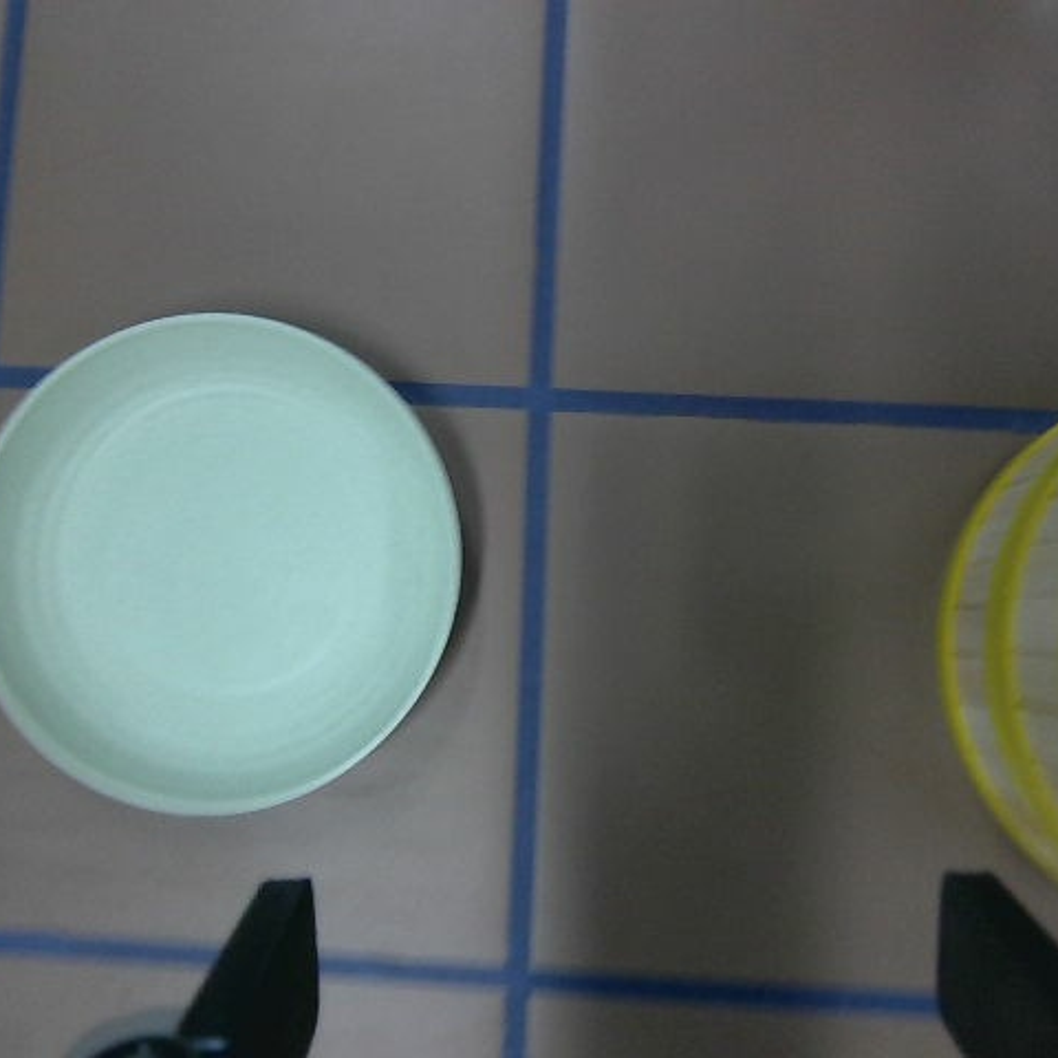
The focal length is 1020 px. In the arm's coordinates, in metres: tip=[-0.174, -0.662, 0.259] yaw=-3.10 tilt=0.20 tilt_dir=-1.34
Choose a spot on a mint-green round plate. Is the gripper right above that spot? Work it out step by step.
Mint-green round plate: at (210, 567)
Going straight down, the gripper lands at: (598, 729)
Gap right in the image ≈ -0.162 m
Gap up in the image ≈ 0.069 m
Image right, in the arm's axes = (cos(yaw), sin(yaw)) = (cos(-3.10), sin(-3.10)) = (-0.999, -0.042)
Image up, in the arm's axes = (-sin(yaw), cos(yaw)) = (0.042, -0.999)
Move = gap right * image right + gap up * image up = -0.162 * (-0.999, -0.042) + 0.069 * (0.042, -0.999) = (0.165, -0.062) m
New position = tip + move = (-0.174, -0.662) + (0.165, -0.062) = (-0.009, -0.724) m
Distance to move = sqrt(0.165^2 + (-0.062)^2) = 0.176 m
Lined up (within 0.02 m)? 0.176 >= 0.02, so no
